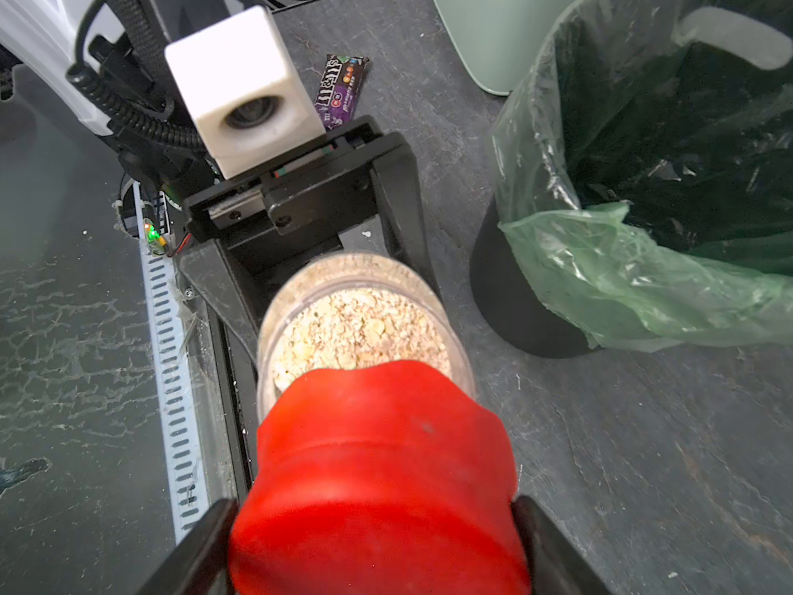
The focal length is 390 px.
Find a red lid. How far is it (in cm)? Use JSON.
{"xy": [377, 548], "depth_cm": 6.8}
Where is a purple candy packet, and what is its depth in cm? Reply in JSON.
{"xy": [343, 77], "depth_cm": 51.7}
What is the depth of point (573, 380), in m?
0.41
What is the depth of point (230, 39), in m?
0.10
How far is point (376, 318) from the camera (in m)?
0.11
